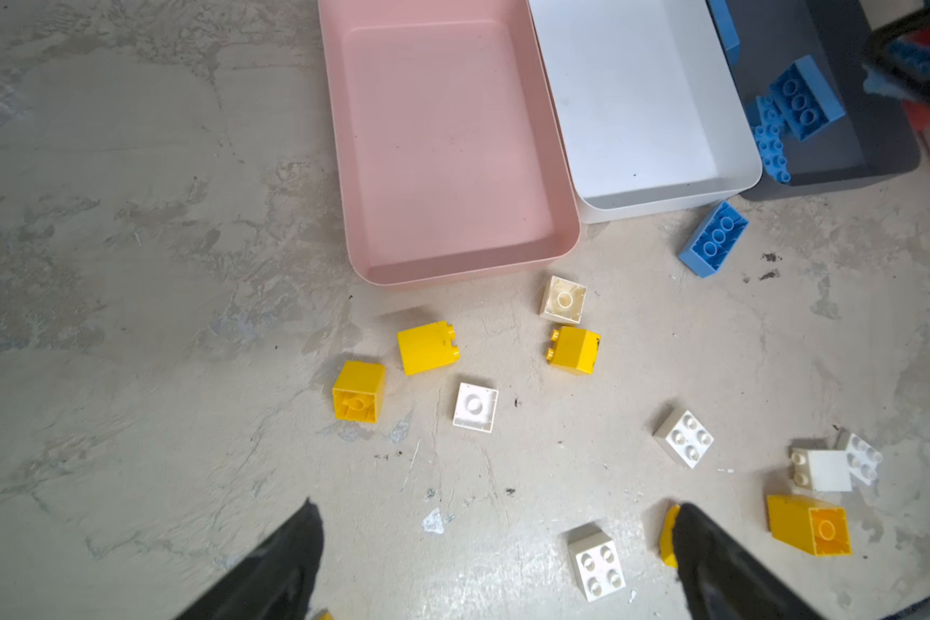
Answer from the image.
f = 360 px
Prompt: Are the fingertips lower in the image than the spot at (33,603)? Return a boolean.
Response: False.

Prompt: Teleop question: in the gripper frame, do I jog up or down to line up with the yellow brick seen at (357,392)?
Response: Down.

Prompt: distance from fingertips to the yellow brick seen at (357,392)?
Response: About 197 millimeters.

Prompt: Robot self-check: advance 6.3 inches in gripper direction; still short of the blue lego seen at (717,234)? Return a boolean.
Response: True

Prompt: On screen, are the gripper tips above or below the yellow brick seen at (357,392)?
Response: Below.

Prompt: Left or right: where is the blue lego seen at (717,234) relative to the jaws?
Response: Right.

